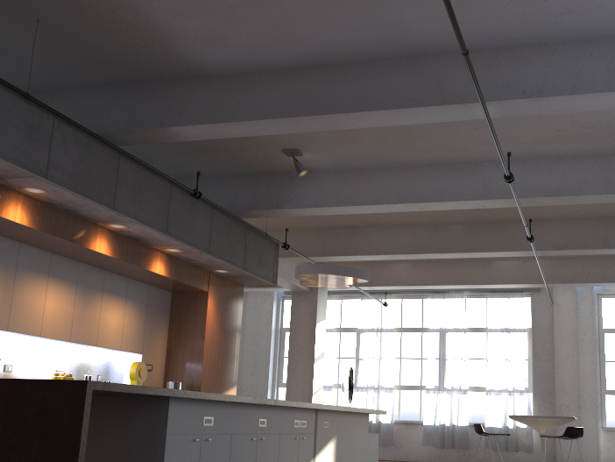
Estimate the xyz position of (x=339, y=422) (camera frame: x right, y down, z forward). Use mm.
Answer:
(376, 2218, 8989)

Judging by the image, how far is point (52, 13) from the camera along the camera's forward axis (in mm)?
6585

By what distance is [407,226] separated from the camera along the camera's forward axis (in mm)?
12588

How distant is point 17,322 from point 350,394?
903 cm

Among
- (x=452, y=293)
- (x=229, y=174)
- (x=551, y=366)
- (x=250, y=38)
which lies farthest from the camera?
(x=452, y=293)

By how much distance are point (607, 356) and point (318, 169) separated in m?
9.68

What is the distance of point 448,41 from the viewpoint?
656cm

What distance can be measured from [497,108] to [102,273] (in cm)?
511

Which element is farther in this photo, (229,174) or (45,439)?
(229,174)

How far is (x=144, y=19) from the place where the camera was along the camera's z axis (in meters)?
6.57

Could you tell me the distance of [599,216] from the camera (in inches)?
454

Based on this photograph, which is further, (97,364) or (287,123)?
(97,364)

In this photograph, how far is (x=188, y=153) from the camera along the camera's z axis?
32.2 ft

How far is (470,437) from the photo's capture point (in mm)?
16803

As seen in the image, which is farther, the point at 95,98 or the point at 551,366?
the point at 551,366

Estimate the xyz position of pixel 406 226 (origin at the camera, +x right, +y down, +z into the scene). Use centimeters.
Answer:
(161, -7, 1260)

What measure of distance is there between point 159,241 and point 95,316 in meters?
1.16

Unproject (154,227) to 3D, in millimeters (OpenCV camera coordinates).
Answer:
(-1630, -37, 8469)

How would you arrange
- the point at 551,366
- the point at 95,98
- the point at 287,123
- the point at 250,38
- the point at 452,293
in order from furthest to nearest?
the point at 452,293
the point at 551,366
the point at 95,98
the point at 287,123
the point at 250,38

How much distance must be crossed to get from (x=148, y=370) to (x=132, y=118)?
3.77m

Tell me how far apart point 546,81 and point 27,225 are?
482cm

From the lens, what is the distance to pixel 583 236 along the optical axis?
11564 mm

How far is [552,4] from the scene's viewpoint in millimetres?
5873
